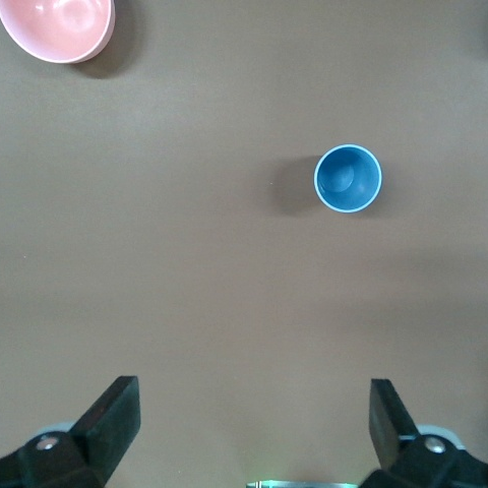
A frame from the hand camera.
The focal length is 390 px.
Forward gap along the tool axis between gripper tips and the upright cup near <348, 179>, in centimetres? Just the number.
40.5
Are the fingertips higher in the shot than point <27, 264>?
no
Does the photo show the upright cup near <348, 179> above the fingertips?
yes
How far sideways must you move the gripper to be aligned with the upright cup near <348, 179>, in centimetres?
right 10.5
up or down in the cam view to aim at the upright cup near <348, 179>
up
